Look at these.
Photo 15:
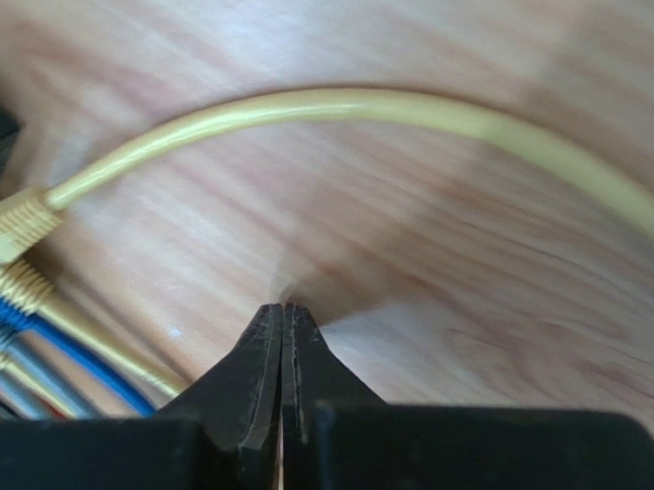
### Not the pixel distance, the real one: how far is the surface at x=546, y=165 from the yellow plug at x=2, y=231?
0.14 metres.

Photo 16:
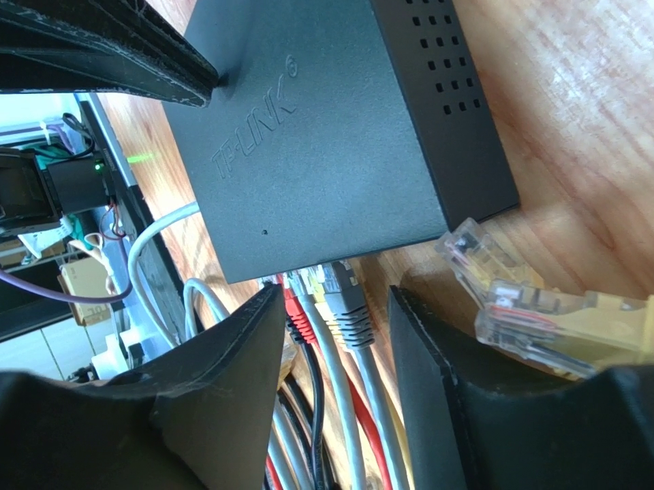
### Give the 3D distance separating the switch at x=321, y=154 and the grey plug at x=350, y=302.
0.06 metres.

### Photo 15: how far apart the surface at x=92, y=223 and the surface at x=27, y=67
0.05 metres.

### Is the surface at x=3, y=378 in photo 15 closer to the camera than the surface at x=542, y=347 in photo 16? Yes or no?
No.

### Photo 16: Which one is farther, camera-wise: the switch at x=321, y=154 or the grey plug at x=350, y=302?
The grey plug.

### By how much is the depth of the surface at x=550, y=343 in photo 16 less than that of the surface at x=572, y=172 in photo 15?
0.04 metres.

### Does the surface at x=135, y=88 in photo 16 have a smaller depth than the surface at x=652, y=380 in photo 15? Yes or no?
No.

